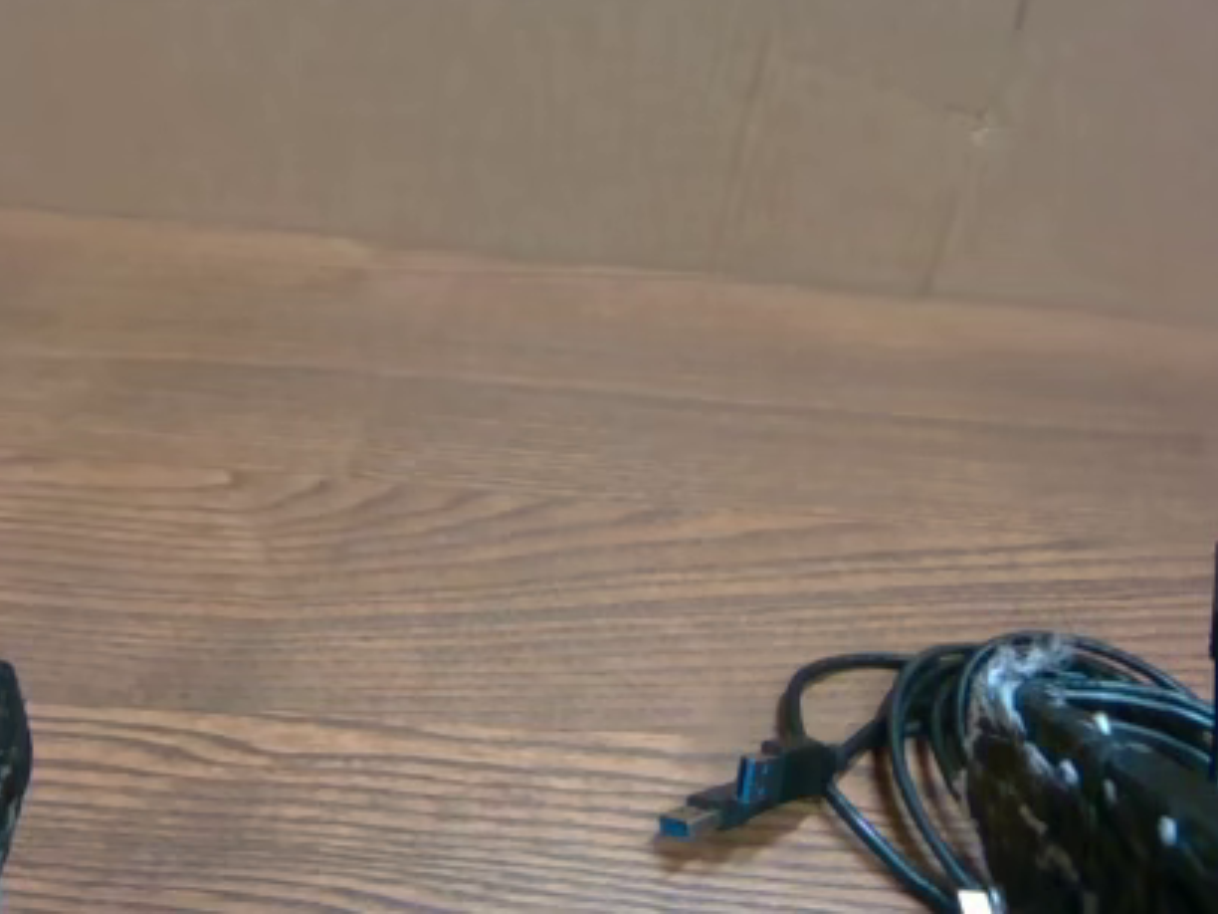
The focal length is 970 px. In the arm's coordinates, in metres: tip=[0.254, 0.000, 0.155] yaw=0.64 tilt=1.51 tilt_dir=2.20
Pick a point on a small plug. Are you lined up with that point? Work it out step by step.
Small plug: pixel (786, 775)
Going straight down, the gripper lands: below the image
Offset right in the image ≈ 0.097 m
Offset up in the image ≈ 0.119 m
Image right, in the arm's axes = (cos(yaw), sin(yaw)) = (cos(0.64), sin(0.64)) = (0.802, 0.597)
Image up, in the arm's axes = (-sin(yaw), cos(yaw)) = (-0.597, 0.802)
Move = offset right * image right + offset up * image up = 0.097 * (0.802, 0.597) + 0.119 * (-0.597, 0.802) = (0.007, 0.153) m
Goal = tip + move = (0.254, 0.000) + (0.007, 0.153) = (0.261, 0.153) m
Length of the move = sqrt(0.007^2 + 0.153^2) = 0.153 m
Lined up (within 0.02 m)? 0.153 >= 0.02, so no
